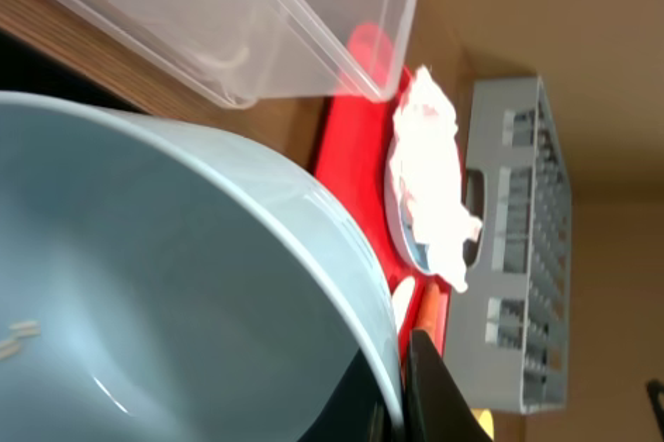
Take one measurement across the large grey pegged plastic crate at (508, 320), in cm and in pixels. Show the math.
Physical size ≈ 46.0 cm
Edges: (504, 409), (514, 79)
Size in the image = √((514 − 504)² + (409 − 79)²) = 330 px
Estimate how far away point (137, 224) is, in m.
0.120
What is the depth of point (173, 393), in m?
0.130
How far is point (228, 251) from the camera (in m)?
0.121
